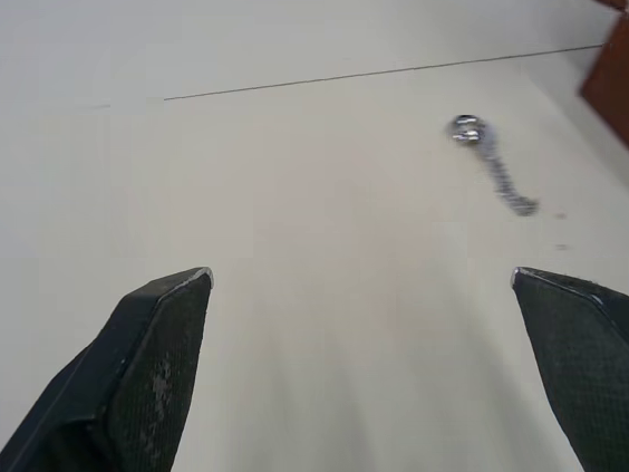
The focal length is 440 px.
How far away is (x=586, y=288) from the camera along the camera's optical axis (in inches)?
3.01

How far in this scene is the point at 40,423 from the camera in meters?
0.06

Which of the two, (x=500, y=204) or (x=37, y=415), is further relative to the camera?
(x=500, y=204)

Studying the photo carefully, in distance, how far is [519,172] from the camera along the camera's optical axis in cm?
22.9

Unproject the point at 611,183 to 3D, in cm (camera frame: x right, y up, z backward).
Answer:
(15.5, 2.7, -22.4)

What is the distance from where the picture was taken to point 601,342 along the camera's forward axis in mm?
68

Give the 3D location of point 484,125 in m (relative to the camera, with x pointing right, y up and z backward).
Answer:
(0.096, 0.062, -0.247)

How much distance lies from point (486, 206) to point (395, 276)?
0.06m

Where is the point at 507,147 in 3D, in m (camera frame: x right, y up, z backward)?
(0.107, 0.049, -0.241)

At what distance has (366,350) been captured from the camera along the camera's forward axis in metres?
0.17

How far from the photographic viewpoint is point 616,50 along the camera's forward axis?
23.9 cm

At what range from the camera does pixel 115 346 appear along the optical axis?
0.210 feet

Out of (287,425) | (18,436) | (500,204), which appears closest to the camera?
(18,436)

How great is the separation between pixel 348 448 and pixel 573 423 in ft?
0.28

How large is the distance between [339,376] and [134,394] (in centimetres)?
11.0

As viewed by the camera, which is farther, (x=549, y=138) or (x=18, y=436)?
(x=549, y=138)

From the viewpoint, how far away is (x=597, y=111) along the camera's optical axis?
258mm

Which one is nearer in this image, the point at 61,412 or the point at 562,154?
the point at 61,412

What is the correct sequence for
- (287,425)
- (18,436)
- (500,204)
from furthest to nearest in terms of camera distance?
(500,204)
(287,425)
(18,436)

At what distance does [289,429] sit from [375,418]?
0.03m

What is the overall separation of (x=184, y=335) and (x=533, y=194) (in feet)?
0.64

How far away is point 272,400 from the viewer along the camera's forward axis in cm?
15.4
